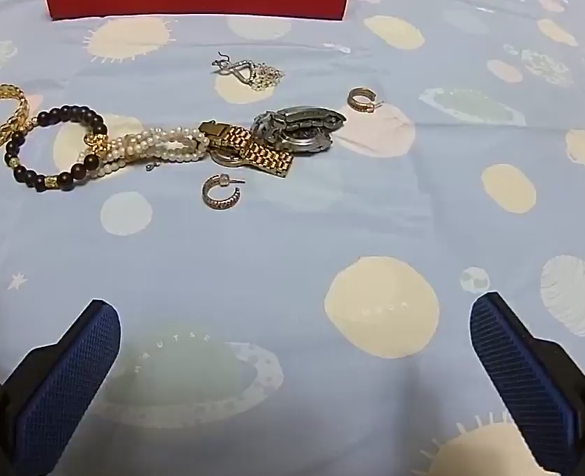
the spot at pixel 97,407 camera depth - 13.8 centimetres.
viewer distance to the spot at pixel 59,45 - 25.4 centimetres.
more distant: the spot at pixel 26,340 or the spot at pixel 439,130 - The spot at pixel 439,130.
distance between the spot at pixel 24,349 and the spot at pixel 399,354 - 14.8 centimetres.
